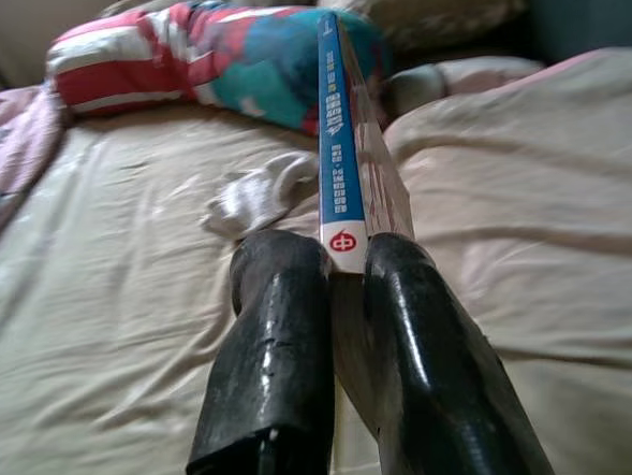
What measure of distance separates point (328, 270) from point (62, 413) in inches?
19.94

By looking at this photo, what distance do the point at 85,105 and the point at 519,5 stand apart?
98.6cm

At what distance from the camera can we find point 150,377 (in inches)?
18.92

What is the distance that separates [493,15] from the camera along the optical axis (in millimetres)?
850

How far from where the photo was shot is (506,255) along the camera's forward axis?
0.38m

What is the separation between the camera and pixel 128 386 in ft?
1.57

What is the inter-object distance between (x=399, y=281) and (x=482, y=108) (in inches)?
20.75

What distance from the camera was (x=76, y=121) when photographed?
3.383 ft

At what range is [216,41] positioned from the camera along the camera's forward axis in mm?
795

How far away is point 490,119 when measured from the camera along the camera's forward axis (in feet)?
1.68

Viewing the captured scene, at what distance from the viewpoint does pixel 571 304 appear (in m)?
0.33

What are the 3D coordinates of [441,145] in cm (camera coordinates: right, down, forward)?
(15.1, -11.1, 51.3)

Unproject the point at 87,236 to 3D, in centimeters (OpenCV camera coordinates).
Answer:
(-37.6, -0.1, 70.3)

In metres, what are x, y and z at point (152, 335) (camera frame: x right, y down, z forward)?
(-0.200, 0.120, 0.526)

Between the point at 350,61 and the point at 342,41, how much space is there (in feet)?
0.05

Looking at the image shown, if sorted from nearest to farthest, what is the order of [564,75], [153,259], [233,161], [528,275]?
[528,275], [564,75], [153,259], [233,161]

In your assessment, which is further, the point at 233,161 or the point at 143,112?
the point at 143,112

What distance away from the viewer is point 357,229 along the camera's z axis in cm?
10.2

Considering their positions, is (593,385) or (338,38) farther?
(593,385)

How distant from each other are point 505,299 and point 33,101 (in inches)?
46.16

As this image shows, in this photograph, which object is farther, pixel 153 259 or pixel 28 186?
pixel 28 186

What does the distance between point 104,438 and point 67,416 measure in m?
0.06

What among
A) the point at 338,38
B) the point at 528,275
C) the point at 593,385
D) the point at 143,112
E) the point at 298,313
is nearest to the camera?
the point at 298,313
